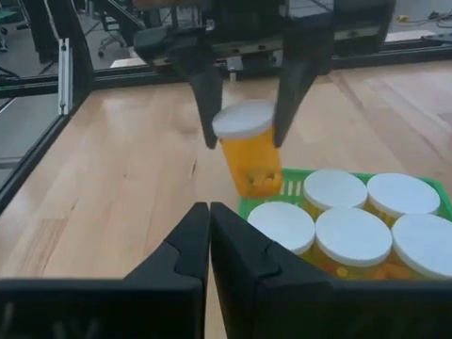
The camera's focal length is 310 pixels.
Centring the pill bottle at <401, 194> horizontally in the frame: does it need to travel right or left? Left
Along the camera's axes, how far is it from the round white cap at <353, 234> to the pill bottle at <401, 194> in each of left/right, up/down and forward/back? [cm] 5.0 centimeters to the right, then 2.3 centimeters up, then 2.5 centimeters forward
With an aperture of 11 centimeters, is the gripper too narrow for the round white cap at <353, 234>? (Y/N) N
